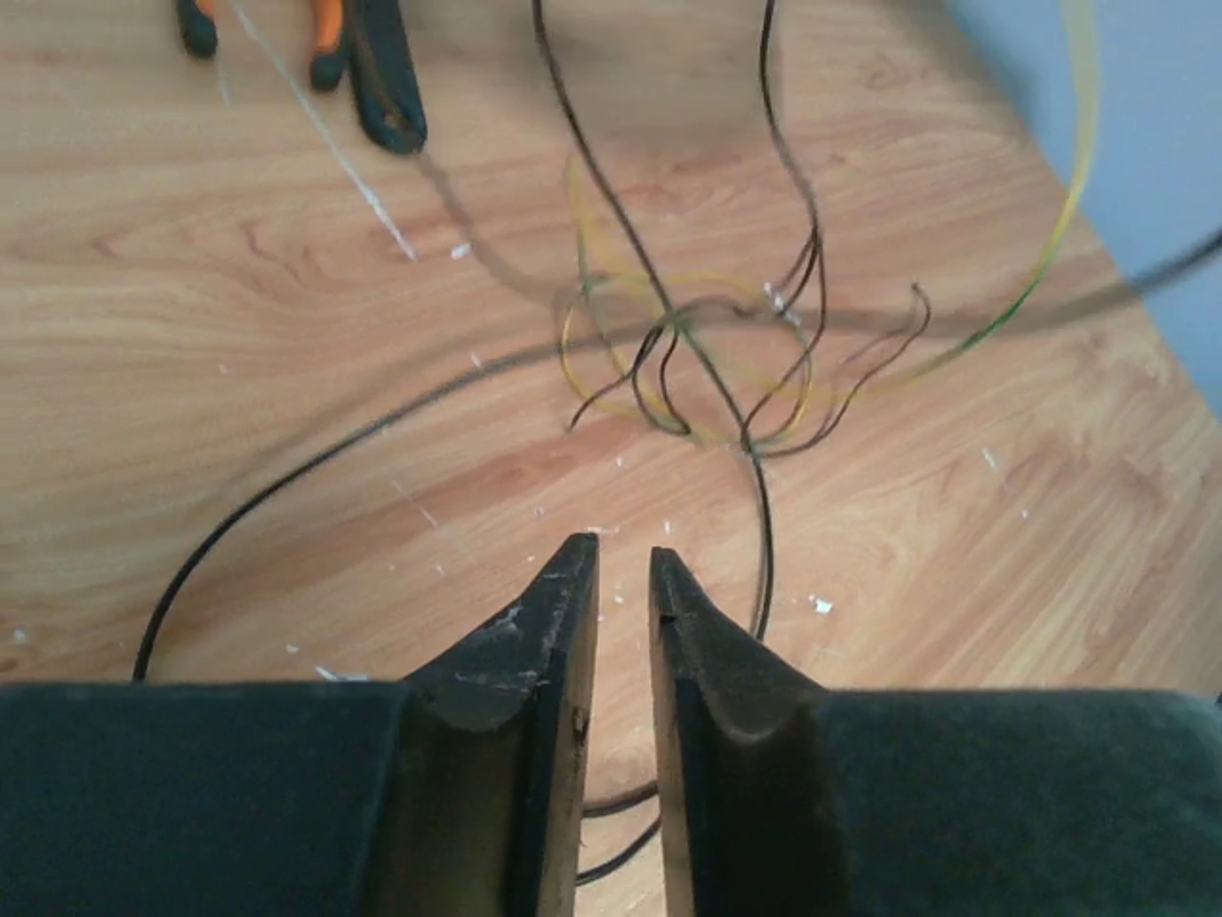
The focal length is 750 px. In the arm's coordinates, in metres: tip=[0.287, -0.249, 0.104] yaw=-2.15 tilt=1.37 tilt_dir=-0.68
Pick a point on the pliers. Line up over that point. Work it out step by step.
Pliers: at (358, 33)
Where the gripper would land: (483, 653)
Offset right in the image ≈ -0.080 m
Offset up in the image ≈ 0.219 m
Image right, in the arm's axes = (cos(yaw), sin(yaw)) = (cos(-2.15), sin(-2.15)) = (-0.547, -0.837)
Image up, in the arm's axes = (-sin(yaw), cos(yaw)) = (0.837, -0.547)
Move = offset right × image right + offset up × image up = -0.080 × (-0.547, -0.837) + 0.219 × (0.837, -0.547) = (0.227, -0.053) m
Goal = tip + move = (0.287, -0.249) + (0.227, -0.053) = (0.514, -0.302) m
Length of the move = √(0.227² + (-0.053)²) = 0.233 m
Already lined up (within 0.02 m)? 0.233 ≥ 0.02, so no
